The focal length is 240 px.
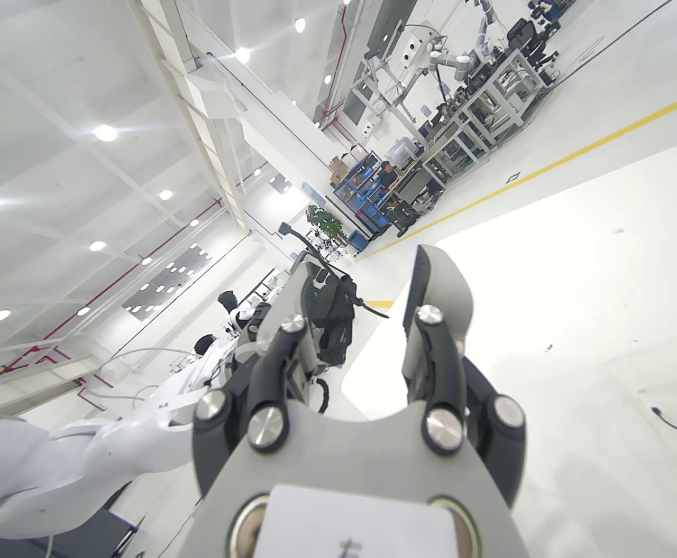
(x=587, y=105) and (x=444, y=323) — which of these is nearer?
(x=444, y=323)

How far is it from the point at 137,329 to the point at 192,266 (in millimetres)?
1858

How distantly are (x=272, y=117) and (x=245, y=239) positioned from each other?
11.889 feet

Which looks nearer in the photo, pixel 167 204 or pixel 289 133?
pixel 289 133

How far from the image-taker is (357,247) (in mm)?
5560

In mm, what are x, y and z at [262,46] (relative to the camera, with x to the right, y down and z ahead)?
(-1785, -3966, 4353)

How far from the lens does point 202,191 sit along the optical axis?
6.153m

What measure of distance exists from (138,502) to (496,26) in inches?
358.88

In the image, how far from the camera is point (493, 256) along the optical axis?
1.735 ft

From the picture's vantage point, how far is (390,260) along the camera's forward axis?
377.6cm

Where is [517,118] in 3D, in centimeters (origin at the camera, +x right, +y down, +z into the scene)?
(216.1, -194.8, 322.2)

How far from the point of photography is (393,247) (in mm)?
4135

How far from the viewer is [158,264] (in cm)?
614.8

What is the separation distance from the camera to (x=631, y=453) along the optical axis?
189 millimetres

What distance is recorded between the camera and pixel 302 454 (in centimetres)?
5.4

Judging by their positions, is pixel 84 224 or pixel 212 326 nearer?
pixel 84 224

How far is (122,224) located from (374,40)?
6.810 metres
